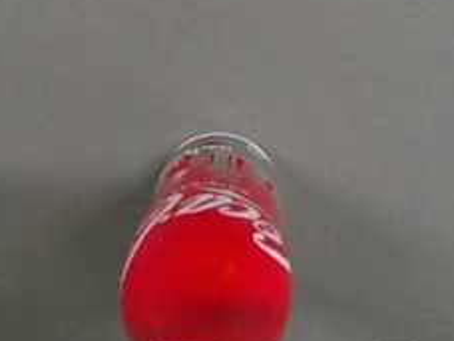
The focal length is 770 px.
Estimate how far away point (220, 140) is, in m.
0.329
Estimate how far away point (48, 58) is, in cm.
33.0
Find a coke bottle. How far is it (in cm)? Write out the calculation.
Position in the image: (206, 286)
Edges: (124, 322), (285, 322)
Apparent size = 285 − 124 = 161 px
Physical size ≈ 4.4 cm
Depth = focal length × physical size / apparent size = 770 × 4.4 / 161 = 21.0 cm
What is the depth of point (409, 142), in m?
0.329
